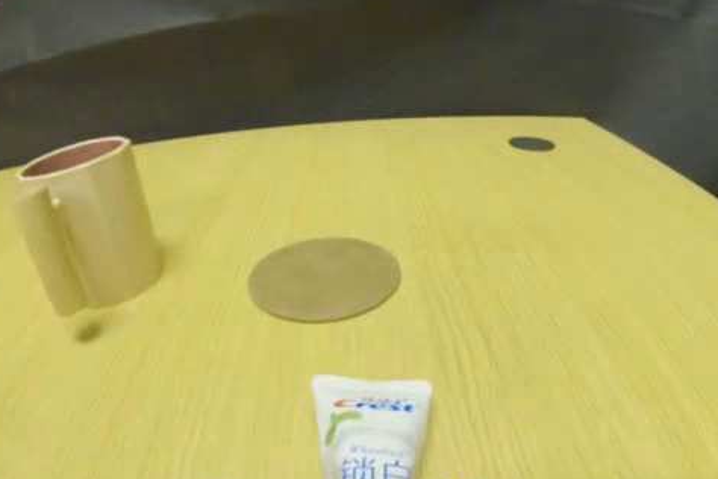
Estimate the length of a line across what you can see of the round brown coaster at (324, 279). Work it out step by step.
Real span ≈ 9.1 cm
Edge pixels: (247, 287), (401, 273)
Span in pixels = √((401 - 247)² + (287 - 273)²) = 155 px
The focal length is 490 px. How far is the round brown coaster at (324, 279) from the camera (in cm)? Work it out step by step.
Distance = focal length × real span / span in pixels = 490 × 9.1 / 155 = 28.8 cm
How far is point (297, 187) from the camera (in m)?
0.423
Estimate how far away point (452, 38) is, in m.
0.542
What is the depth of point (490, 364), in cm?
21.0
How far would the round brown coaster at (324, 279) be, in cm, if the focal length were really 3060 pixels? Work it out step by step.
Distance = focal length × real span / span in pixels = 3060 × 9.1 / 155 = 179.7 cm
